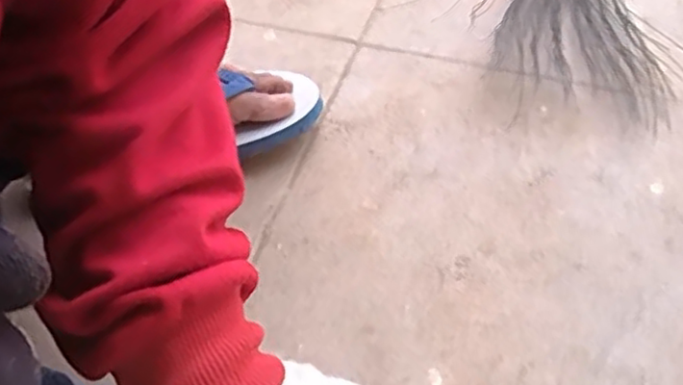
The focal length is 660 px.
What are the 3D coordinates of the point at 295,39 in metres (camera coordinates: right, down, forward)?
(-0.047, -0.157, 0.666)

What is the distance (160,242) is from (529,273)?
0.997ft

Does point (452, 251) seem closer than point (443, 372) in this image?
No

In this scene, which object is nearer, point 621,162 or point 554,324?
point 554,324

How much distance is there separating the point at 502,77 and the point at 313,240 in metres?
0.24

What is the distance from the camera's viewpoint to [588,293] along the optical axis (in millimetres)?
482

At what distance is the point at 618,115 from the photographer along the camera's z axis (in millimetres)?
585

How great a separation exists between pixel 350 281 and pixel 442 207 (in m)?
0.10

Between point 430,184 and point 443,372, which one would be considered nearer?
point 443,372

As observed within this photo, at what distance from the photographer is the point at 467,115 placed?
592 mm

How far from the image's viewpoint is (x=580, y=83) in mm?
607

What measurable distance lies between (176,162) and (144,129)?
2.1cm

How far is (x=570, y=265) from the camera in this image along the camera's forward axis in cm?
49.5

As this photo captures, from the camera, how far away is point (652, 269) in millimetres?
487

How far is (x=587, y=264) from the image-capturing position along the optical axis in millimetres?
494

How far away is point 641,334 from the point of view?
1.515 feet

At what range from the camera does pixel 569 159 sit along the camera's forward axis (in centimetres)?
55.8

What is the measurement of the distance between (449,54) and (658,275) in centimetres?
27.9

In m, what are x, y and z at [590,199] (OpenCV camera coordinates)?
(0.196, 0.004, 0.529)

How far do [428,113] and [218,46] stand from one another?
31.3 cm

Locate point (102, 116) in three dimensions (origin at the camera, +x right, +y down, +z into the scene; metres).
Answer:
(-0.103, -0.033, 0.282)
